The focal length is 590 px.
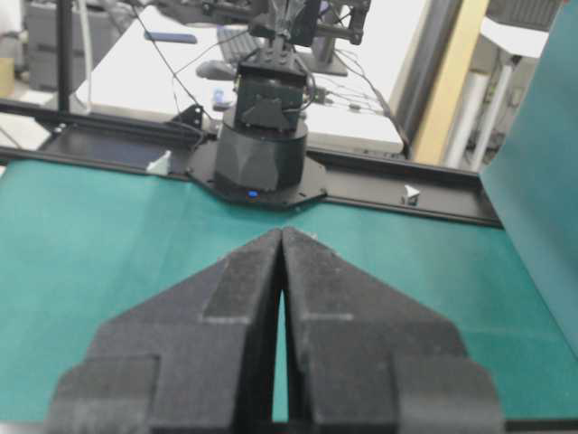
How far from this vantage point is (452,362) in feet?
0.26

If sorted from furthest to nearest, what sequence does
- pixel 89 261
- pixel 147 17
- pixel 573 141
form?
1. pixel 147 17
2. pixel 573 141
3. pixel 89 261

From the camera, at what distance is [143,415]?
7.8 cm

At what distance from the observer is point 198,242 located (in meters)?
0.67

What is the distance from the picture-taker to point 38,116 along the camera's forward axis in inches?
34.32

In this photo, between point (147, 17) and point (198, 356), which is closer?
point (198, 356)

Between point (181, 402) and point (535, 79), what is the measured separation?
843 millimetres

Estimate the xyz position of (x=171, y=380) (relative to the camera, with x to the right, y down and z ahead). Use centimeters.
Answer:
(-1.5, 2.1, 7.8)

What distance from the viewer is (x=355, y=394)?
78 millimetres

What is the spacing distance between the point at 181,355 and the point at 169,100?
3.296 ft

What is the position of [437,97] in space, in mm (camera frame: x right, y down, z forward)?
(482, -405, 1856)

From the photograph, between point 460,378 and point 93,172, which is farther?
point 93,172

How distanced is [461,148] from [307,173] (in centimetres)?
128.7

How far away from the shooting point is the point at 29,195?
685mm

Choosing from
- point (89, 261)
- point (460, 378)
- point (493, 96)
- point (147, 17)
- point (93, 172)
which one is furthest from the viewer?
point (493, 96)

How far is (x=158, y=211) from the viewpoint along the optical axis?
0.71 m

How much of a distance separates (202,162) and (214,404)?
72.9 cm

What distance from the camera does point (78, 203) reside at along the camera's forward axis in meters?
0.69

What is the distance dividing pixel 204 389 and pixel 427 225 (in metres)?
0.74

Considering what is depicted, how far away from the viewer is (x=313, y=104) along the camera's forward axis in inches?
45.38

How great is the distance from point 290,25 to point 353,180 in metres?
0.25

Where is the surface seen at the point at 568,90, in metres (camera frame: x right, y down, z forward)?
(0.343, -0.163, 0.711)
